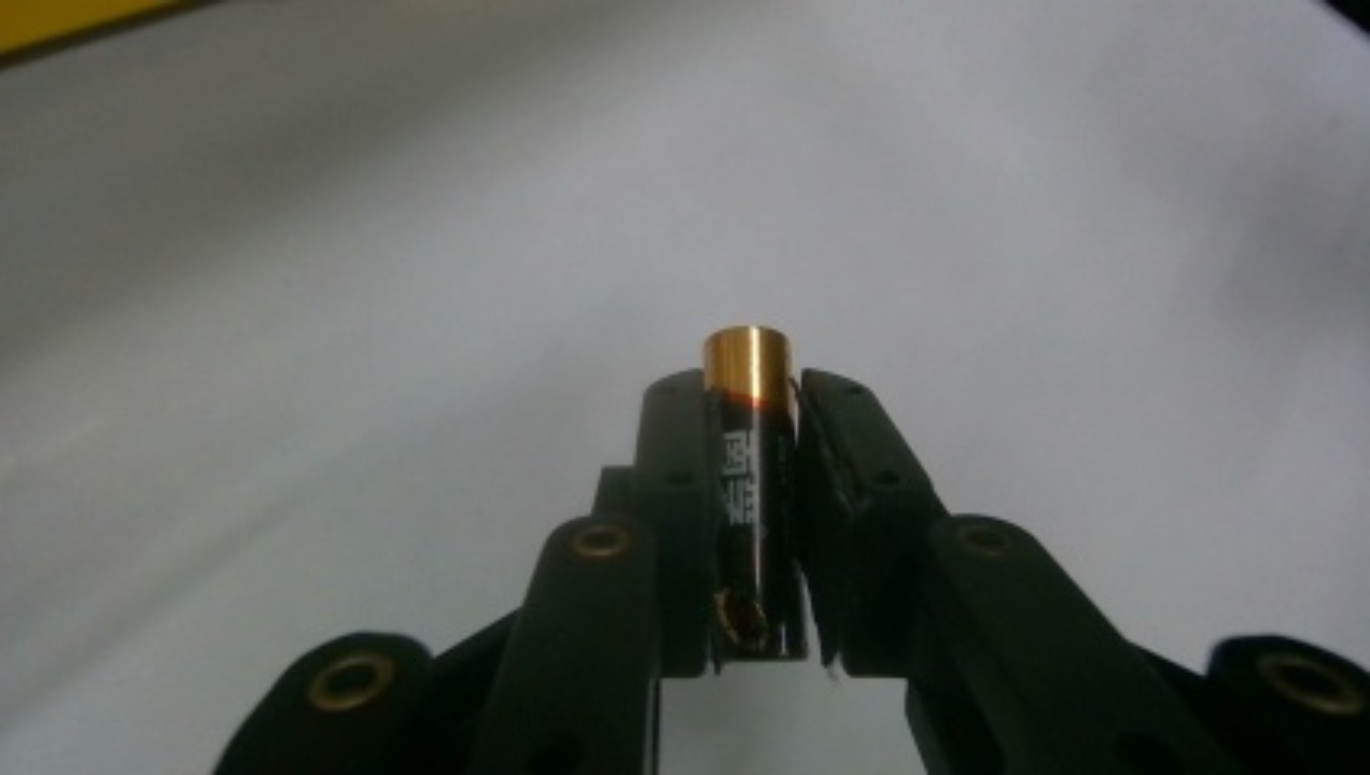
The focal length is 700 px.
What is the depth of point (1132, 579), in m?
0.17
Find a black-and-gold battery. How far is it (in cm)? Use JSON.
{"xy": [757, 595], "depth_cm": 8.6}
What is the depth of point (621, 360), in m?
0.15
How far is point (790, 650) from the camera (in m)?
0.08
